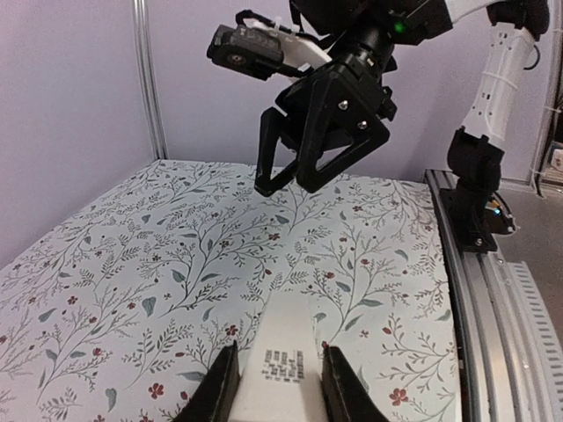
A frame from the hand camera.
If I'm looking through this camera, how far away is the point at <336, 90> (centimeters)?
Approximately 18.5 cm
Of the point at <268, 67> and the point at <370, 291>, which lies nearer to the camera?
The point at <268, 67>
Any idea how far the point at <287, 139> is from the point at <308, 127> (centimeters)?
Approximately 7.2 cm
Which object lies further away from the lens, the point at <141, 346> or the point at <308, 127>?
The point at <141, 346>
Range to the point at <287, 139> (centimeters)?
Approximately 26.2 cm
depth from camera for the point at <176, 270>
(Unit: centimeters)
Approximately 39.2 cm
